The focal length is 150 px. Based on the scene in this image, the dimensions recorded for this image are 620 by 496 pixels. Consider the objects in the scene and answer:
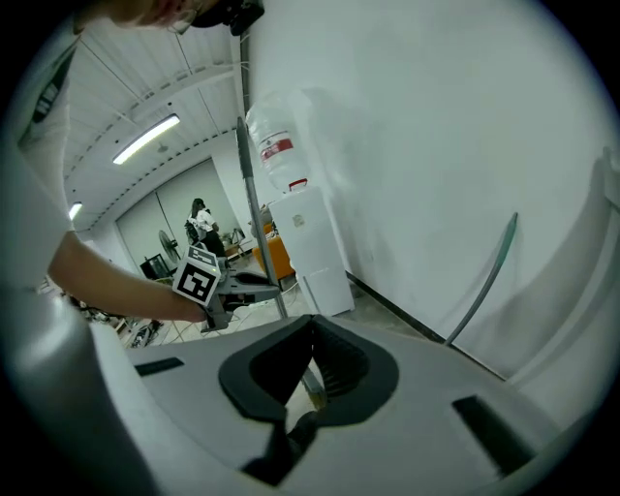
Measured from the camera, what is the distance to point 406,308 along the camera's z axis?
68.2 centimetres

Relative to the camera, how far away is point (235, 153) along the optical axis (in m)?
2.878

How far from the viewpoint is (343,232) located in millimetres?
1021

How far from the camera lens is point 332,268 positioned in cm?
85.1

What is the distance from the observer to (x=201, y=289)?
19.4cm

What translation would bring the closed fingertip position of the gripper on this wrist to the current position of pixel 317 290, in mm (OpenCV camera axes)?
(45, 230, 780)

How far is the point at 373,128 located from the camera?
1.366 ft

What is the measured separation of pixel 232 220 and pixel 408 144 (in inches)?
144.57

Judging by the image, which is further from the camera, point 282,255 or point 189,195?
point 189,195

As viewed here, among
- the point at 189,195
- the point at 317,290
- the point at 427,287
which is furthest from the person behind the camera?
the point at 189,195

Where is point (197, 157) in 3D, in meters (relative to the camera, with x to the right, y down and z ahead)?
(-2.637, -2.016, 2.614)

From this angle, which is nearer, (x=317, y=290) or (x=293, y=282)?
(x=317, y=290)

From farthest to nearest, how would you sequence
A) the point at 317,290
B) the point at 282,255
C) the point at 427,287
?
the point at 282,255 → the point at 317,290 → the point at 427,287

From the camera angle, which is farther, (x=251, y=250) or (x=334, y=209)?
(x=251, y=250)

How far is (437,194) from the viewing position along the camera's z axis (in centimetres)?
33.5

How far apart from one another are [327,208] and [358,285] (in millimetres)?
669

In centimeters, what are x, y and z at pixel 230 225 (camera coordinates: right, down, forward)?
(-195.6, -46.3, 328.6)

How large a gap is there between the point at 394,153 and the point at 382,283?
0.697 m

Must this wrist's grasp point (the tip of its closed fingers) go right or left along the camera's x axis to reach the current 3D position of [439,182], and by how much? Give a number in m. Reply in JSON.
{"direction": "right", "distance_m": 0.362}

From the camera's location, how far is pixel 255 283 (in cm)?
31.0

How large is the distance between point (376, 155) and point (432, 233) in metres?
0.342

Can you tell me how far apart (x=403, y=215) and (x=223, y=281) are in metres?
0.587

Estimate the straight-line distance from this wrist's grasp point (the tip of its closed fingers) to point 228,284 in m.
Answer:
0.195

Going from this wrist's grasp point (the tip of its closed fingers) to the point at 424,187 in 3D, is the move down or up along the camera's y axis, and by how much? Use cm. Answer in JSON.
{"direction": "up", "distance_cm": 22.5}

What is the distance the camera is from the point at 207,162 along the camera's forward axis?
2.808 m

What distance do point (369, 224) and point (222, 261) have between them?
2.174ft

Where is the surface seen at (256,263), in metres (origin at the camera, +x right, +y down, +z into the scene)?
(-1.011, 0.362, 2.611)
